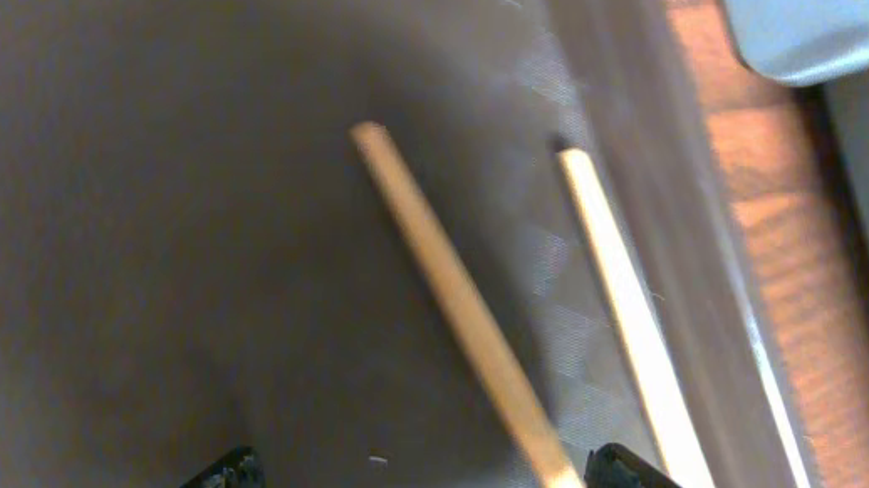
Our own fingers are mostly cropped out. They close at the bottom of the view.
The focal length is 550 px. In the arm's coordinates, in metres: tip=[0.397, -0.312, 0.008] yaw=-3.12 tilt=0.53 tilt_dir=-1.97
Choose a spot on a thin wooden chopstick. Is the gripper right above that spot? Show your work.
Thin wooden chopstick: pixel (489, 354)
Going straight down, the gripper lands at: (411, 455)
Gap right in the image ≈ 0.015 m
Gap up in the image ≈ 0.020 m
Image right, in the arm's axes = (cos(yaw), sin(yaw)) = (cos(-3.12), sin(-3.12)) = (-1.000, -0.022)
Image up, in the arm's axes = (-sin(yaw), cos(yaw)) = (0.022, -1.000)
Move = gap right × image right + gap up × image up = 0.015 × (-1.000, -0.022) + 0.020 × (0.022, -1.000) = (-0.015, -0.020) m
Goal = tip + move = (0.397, -0.312) + (-0.015, -0.020) = (0.382, -0.332) m
Length of the move = √((-0.015)² + (-0.020)²) = 0.025 m
Lined up (within 0.02 m)? 0.025 ≥ 0.02, so no
